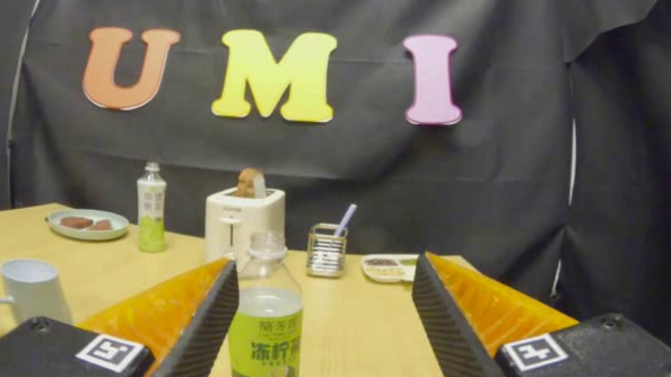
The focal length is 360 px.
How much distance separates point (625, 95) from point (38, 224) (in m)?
1.426

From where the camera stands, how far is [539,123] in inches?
34.12

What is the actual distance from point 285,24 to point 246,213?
62.3cm

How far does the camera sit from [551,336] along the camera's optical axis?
0.257 ft

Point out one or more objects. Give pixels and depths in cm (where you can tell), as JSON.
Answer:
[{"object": "small holder", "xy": [327, 248], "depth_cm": 72.1}, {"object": "cup", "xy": [33, 289]}, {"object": "upright bottle", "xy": [266, 325], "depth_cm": 24.3}, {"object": "toaster", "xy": [243, 218], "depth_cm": 64.1}, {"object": "shallow dish", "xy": [389, 266], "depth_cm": 73.1}, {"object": "plate", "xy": [87, 222], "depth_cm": 71.7}]

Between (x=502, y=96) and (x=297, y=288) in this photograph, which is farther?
(x=502, y=96)

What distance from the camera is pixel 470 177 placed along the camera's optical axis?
915 millimetres

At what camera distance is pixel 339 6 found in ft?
2.930

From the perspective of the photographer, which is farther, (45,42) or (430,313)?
(45,42)

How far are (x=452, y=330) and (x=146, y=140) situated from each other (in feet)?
3.255

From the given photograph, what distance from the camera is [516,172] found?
0.895m

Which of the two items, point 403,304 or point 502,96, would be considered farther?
point 502,96

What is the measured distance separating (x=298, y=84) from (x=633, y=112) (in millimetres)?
854

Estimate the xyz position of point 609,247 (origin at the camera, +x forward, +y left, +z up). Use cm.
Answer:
(69.5, -66.4, -21.4)

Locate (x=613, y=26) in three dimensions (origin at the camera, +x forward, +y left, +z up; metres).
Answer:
(0.591, -0.682, 0.393)

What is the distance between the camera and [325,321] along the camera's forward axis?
1.663 ft

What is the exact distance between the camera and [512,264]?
91.6 cm

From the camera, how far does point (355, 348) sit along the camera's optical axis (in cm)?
42.7
